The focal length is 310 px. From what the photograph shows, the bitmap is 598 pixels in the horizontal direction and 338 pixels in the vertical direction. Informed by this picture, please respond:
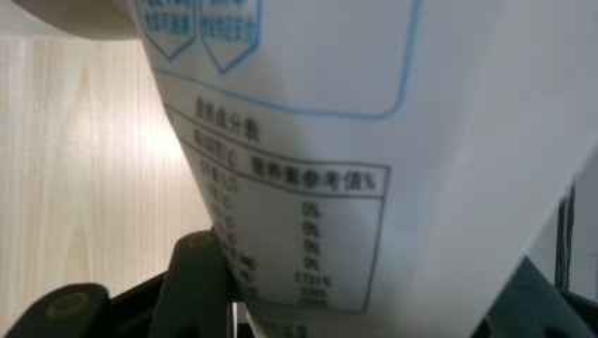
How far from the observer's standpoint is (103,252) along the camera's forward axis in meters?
0.178

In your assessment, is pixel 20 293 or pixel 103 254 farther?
pixel 103 254

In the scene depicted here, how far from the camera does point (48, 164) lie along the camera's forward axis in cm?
13.9

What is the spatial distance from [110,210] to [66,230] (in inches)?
1.26

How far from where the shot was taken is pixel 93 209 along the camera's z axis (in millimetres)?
169

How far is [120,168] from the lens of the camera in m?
0.189

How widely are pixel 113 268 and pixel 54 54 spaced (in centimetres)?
12.3

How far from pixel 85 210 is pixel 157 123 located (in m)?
0.085

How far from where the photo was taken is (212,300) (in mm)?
67

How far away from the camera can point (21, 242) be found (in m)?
0.128

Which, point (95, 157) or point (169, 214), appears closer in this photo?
point (95, 157)

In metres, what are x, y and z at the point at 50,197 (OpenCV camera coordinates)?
(-0.115, 0.013, 0.141)

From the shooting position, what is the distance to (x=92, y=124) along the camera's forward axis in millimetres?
164

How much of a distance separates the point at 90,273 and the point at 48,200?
5.2cm

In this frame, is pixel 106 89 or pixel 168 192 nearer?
pixel 106 89

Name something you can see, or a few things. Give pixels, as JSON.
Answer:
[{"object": "pouch", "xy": [367, 141]}]

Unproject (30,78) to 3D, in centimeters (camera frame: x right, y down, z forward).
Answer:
(-11.4, -3.9, 12.9)

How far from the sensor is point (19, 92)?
0.410 feet
